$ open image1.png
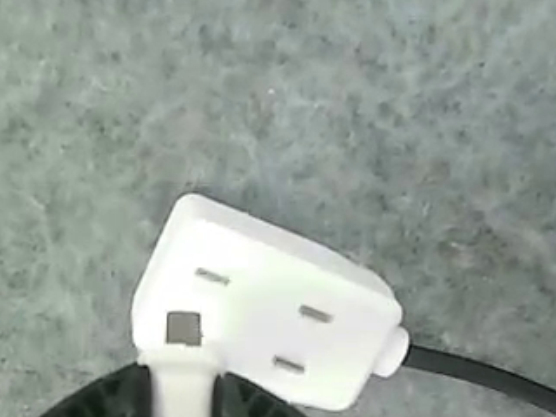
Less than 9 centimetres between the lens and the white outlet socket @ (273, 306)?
Nope

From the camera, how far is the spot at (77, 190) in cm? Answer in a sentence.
Seen from the camera, the spot at (77, 190) lies at a depth of 16.2 centimetres.

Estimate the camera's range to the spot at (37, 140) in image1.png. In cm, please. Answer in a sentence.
The distance between the camera and the spot at (37, 140) in image1.png comes out to 15.9 centimetres.

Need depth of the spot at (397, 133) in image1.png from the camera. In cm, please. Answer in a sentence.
The spot at (397, 133) in image1.png sits 16.5 centimetres from the camera.

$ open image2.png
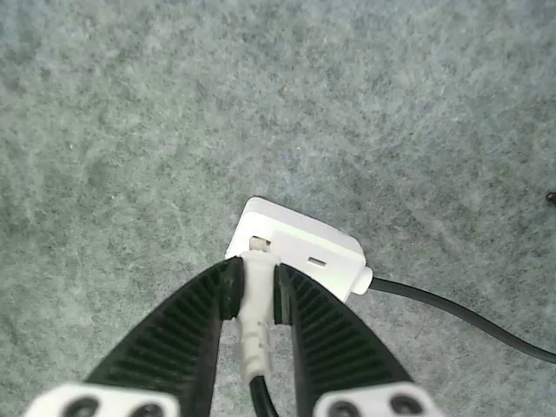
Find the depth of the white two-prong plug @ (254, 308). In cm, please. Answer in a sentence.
The distance from the camera to the white two-prong plug @ (254, 308) is 12.0 centimetres.

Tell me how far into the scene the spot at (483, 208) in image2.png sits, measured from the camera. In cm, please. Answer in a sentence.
The range from the camera to the spot at (483, 208) in image2.png is 15.2 centimetres.

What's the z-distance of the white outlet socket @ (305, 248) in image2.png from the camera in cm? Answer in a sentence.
The distance between the lens and the white outlet socket @ (305, 248) in image2.png is 14.2 centimetres.

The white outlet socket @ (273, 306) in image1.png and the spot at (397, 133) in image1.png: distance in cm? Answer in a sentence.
As the crow flies, the white outlet socket @ (273, 306) in image1.png to the spot at (397, 133) in image1.png is 4.5 centimetres.

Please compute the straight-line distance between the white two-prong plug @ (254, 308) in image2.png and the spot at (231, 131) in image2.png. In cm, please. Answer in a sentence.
Going straight from the white two-prong plug @ (254, 308) in image2.png to the spot at (231, 131) in image2.png covers 6.2 centimetres.

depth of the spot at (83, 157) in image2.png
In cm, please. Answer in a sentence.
The distance between the camera and the spot at (83, 157) in image2.png comes out to 14.3 centimetres.

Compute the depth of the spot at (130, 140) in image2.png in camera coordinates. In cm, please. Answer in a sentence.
Looking through the camera, the spot at (130, 140) in image2.png is about 14.0 centimetres away.

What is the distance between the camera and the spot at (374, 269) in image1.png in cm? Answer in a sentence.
The distance from the camera to the spot at (374, 269) in image1.png is 17.3 centimetres.

